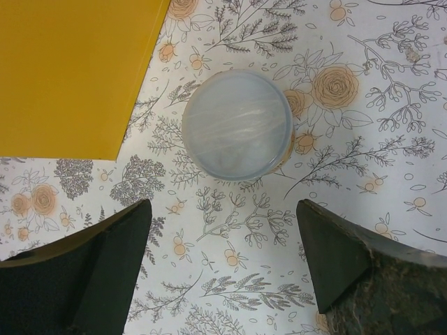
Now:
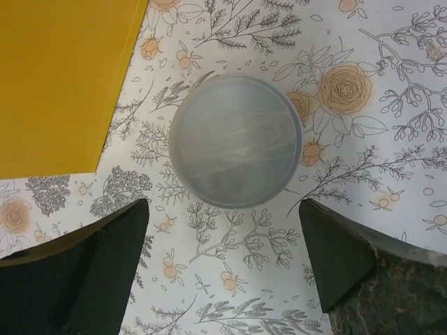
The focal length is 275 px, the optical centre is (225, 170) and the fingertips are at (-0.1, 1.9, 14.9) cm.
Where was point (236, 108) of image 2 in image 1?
[238, 97]
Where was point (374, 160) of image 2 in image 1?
[361, 149]
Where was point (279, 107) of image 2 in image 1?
[272, 96]
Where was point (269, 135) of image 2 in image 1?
[264, 119]
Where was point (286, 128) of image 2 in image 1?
[278, 113]
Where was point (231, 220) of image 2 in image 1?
[234, 203]
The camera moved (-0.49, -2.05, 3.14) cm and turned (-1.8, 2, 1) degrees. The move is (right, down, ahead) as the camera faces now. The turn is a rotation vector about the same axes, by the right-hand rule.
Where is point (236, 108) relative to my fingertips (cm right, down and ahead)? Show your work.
In image 1: (238, 97)
Lens distortion: small
With the camera's turn undone = (238, 97) rotated by (1.8, -2, -1) degrees = (227, 88)
Disparity in y = 88 - 108 = -20 px
Pixels from centre = 88 - 170 = -82 px
Depth = (focal length * move down - pixels from centre * move ahead) / disparity = (275 * (-2.05) - (-82) * 3.14) / (-20) = (-563.75 - (-257.48)) / (-20) = -306.27 / (-20) = 15.3 cm
Right of the camera = (x - centre x) * depth / focal length = (236 - 225) * 15.3 / 275 = 0.6 cm
Down from the camera = (y - centre y) * depth / focal length = (108 - 170) * 15.3 / 275 = -3.4 cm
Offset = (right, down, depth) - fingertips = (0.6, -3.4, 15.3) - (-0.1, 1.9, 14.9) = (0.7, -5.3, 0.4) cm
Between the fingers? no
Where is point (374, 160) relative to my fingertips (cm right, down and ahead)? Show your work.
In image 1: (361, 149)
Lens distortion: small
With the camera's turn undone = (361, 149) rotated by (1.8, -2, -1) degrees = (349, 138)
Disparity in x = 349 - 374 = -25 px
Pixels from centre = 349 - 225 = 124 px
Depth = (focal length * move right - pixels from centre * move ahead) / disparity = (275 * (-0.49) - 124 * 3.14) / (-25) = (-134.75 - 389.36) / (-25) = -524.11 / (-25) = 21.0 cm
Right of the camera = (x - centre x) * depth / focal length = (374 - 225) * 21.0 / 275 = 11.4 cm
Down from the camera = (y - centre y) * depth / focal length = (160 - 170) * 21.0 / 275 = -0.8 cm
Offset = (right, down, depth) - fingertips = (11.4, -0.8, 21.0) - (-0.1, 1.9, 14.9) = (11.5, -2.7, 6.1) cm
Between the fingers? no
